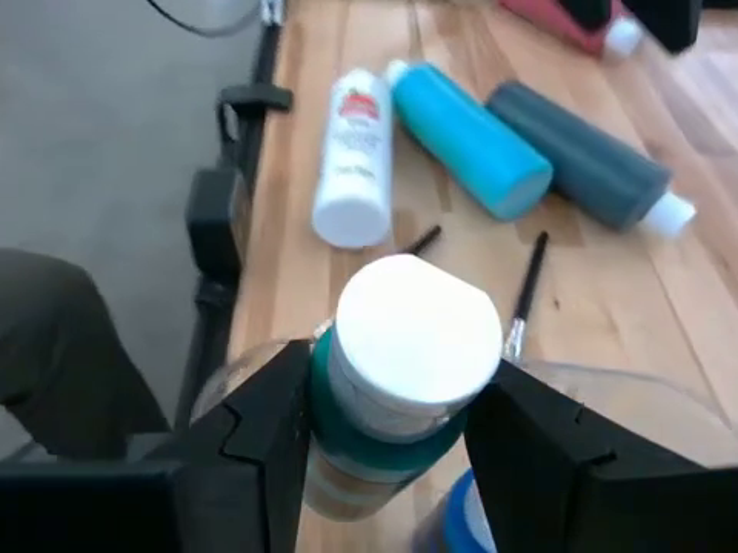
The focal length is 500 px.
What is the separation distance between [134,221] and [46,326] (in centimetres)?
97.9

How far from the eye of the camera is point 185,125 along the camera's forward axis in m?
1.72

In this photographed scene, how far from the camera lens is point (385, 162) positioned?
32.4 centimetres

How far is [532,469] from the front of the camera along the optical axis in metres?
0.07

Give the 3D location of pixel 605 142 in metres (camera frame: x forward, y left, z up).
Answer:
(0.356, -0.163, 0.093)

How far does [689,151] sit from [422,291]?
0.46m

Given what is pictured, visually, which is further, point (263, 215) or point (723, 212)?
point (723, 212)

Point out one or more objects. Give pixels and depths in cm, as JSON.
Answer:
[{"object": "white tube", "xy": [354, 139], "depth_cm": 32.4}, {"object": "teal paint bottle", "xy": [403, 369], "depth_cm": 7.7}, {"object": "white cap", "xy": [417, 334], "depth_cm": 8.0}, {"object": "dark teal bottle", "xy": [585, 139], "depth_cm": 35.9}, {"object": "light blue bottle", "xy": [471, 139], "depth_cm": 35.0}]

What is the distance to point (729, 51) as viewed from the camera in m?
0.56

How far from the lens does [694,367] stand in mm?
302

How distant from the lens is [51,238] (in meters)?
1.36

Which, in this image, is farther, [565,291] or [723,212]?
[723,212]

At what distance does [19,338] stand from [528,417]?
23.06 inches

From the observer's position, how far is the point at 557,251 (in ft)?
1.15

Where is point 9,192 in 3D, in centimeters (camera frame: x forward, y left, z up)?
(145.1, 109.8, 25.6)

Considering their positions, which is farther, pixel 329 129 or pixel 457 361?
pixel 329 129

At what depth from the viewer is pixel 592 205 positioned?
1.180ft

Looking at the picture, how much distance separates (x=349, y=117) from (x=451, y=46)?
0.24m
